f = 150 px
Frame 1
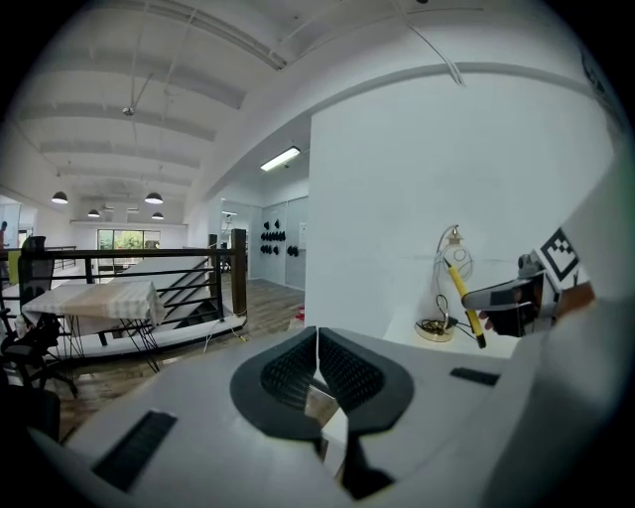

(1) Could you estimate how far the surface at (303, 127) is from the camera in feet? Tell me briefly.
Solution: Estimated at 3.7 ft.
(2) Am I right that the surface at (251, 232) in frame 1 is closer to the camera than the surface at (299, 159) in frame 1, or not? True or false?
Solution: false
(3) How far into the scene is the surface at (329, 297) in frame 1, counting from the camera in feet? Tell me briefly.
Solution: About 2.9 ft.
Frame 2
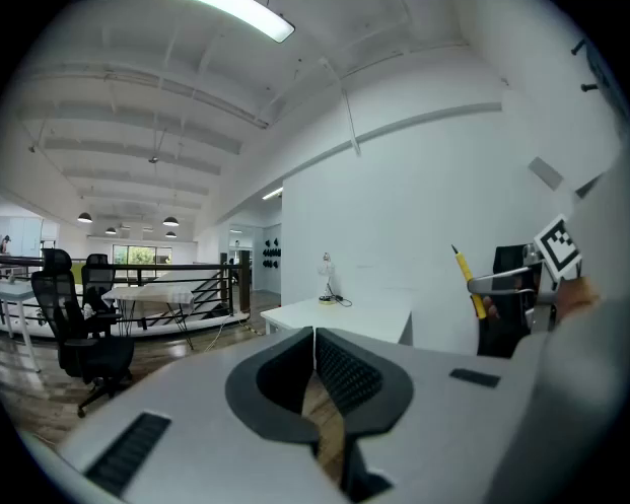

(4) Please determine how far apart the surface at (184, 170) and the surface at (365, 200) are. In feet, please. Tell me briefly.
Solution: Approximately 17.3 ft.
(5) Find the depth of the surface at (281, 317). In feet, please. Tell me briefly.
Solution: Depth: 2.9 ft.
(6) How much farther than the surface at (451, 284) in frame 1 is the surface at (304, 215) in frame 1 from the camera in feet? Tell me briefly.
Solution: by 10.5 ft
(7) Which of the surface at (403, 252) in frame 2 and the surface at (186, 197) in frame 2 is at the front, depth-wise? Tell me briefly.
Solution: The surface at (403, 252) in frame 2, it seems.
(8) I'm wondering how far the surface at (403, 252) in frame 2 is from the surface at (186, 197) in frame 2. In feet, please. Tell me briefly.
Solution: About 23.4 ft apart.
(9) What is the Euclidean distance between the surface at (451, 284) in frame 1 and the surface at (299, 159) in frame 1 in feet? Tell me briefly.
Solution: Best guess: 14.0 ft.
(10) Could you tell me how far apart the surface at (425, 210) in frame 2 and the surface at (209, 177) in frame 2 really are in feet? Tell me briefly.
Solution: Somewhere around 18.7 ft.
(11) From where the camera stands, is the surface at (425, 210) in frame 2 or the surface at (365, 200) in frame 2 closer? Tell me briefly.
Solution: The surface at (425, 210) in frame 2.
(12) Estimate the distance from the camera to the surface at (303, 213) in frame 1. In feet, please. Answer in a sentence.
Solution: It's 12.3 ft away.
